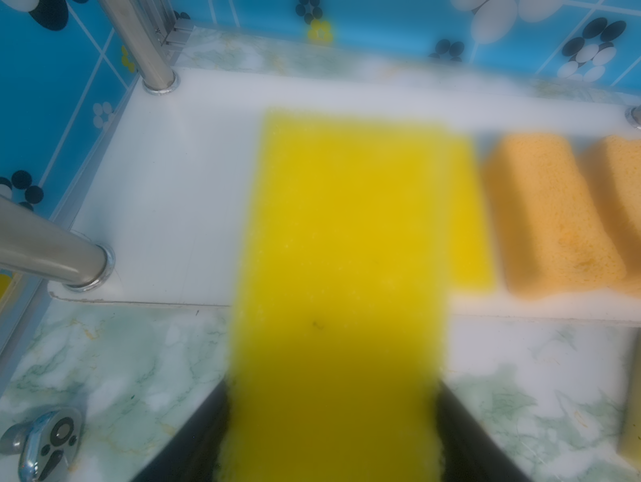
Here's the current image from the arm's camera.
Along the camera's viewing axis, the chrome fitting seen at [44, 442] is 18.4cm out.
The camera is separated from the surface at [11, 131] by 26.1cm.
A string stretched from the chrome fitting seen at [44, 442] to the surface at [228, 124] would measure 23.4cm.
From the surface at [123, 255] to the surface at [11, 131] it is 20.9cm.
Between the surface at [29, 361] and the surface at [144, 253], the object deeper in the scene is the surface at [29, 361].
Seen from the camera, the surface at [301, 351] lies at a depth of 8.4cm.
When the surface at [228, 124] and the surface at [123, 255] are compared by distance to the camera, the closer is the surface at [123, 255].
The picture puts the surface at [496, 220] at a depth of 19.7cm.
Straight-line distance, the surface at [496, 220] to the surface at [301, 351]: 18.4cm.
